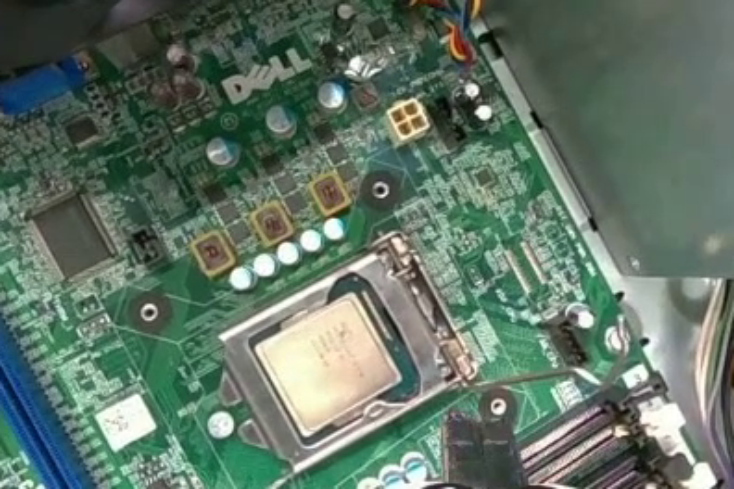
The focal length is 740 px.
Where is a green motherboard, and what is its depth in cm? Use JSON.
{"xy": [112, 212], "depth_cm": 20.8}
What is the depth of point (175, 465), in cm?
20.6
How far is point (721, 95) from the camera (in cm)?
14.8
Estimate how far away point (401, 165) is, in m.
0.225
